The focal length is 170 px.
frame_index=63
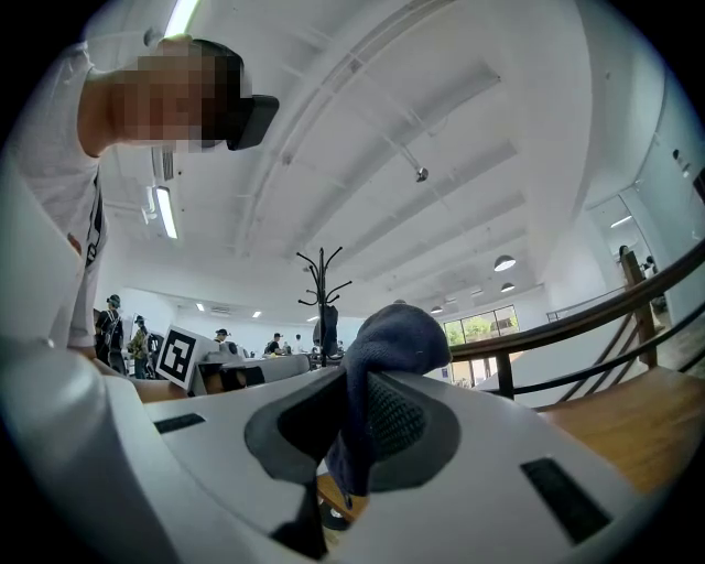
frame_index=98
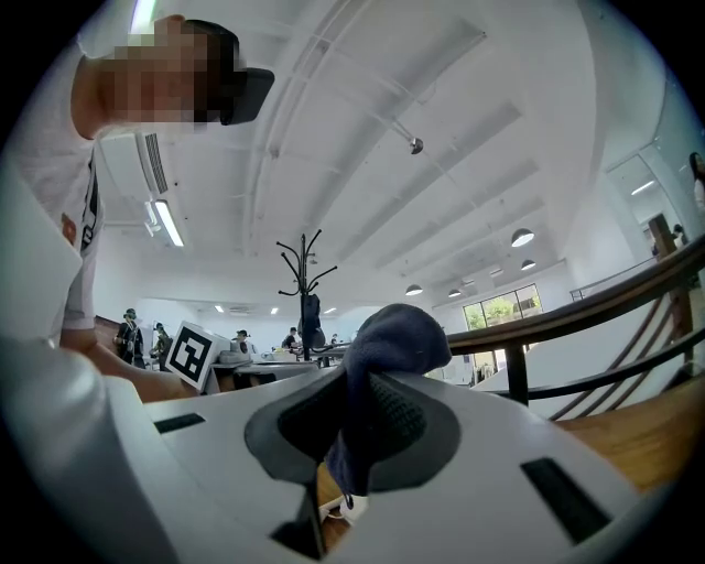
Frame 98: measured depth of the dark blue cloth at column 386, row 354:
10.1 cm.
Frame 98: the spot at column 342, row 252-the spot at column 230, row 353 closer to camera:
The spot at column 230, row 353.
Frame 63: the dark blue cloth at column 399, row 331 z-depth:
10.8 cm.
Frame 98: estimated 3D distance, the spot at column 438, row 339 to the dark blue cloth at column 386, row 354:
4.1 cm.
